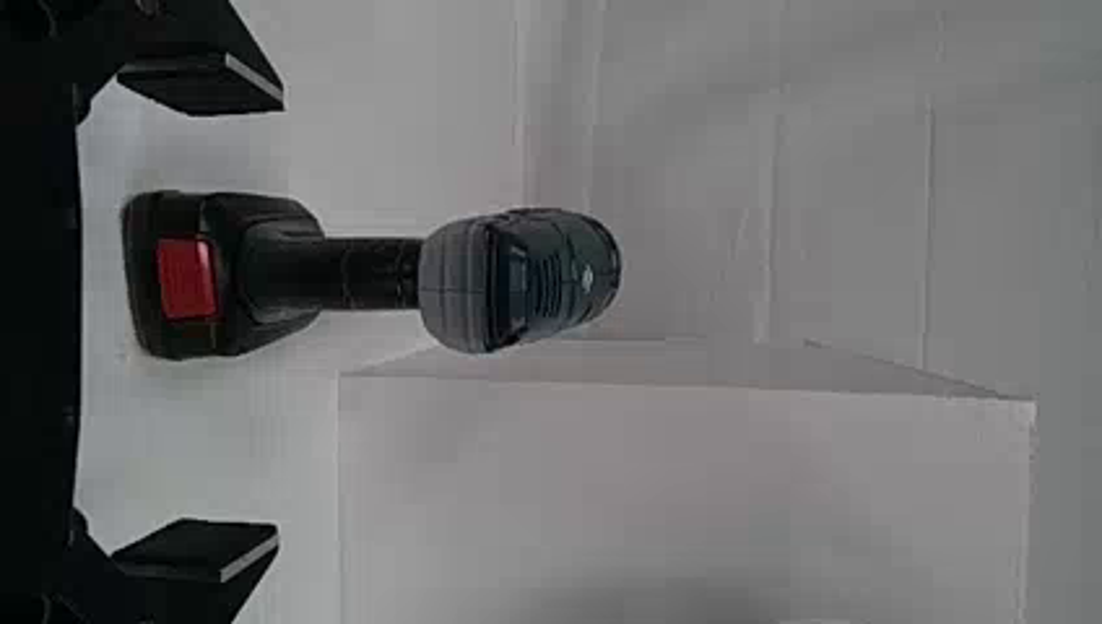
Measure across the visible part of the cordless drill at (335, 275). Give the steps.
Actual size ≈ 18.6 cm
Edges: (128, 275), (619, 275)
Apparent size = 619 − 128 = 491 px
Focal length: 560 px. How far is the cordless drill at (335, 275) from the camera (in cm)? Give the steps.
Distance = focal length × actual size / apparent size = 560 × 18.6 / 491 = 21.2 cm
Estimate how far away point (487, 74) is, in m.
0.713
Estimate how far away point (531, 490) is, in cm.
34.2
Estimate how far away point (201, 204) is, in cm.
20.9
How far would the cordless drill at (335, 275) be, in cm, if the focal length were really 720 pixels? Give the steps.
Distance = focal length × actual size / apparent size = 720 × 18.6 / 491 = 27.3 cm
